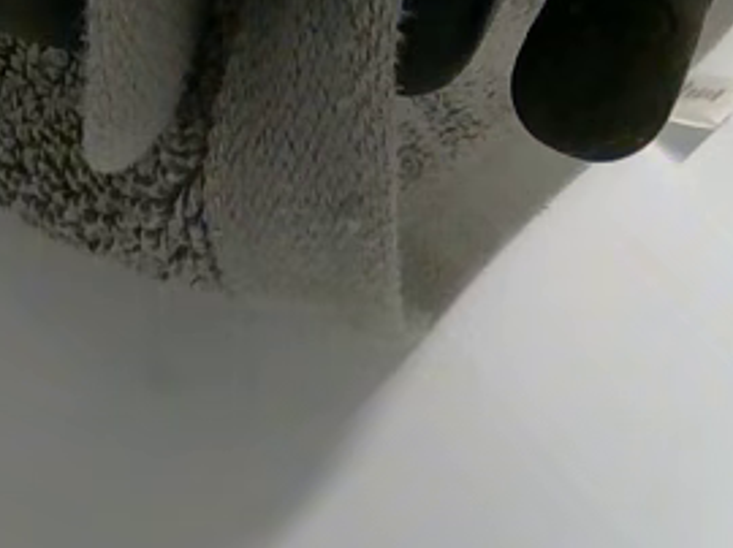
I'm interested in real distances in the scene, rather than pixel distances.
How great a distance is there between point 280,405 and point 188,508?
0.025m

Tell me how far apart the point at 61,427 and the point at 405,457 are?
0.060m

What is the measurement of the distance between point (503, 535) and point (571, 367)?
0.045 metres

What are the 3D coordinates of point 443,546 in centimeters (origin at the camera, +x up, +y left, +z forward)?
(-4.2, -1.2, 17.5)

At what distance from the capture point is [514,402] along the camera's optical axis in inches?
7.99

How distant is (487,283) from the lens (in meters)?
0.215

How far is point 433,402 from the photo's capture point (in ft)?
0.626

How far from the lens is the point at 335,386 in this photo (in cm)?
17.9

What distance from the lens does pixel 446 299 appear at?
0.203m

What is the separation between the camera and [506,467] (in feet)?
0.634

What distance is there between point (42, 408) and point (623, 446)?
0.117 metres

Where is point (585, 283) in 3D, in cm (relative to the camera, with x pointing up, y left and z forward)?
(-0.1, -4.5, 23.3)

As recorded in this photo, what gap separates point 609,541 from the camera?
199 millimetres

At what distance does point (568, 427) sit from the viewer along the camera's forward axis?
20.8 cm

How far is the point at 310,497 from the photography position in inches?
6.49

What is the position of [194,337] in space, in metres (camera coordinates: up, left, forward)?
(-0.010, 0.027, 0.166)
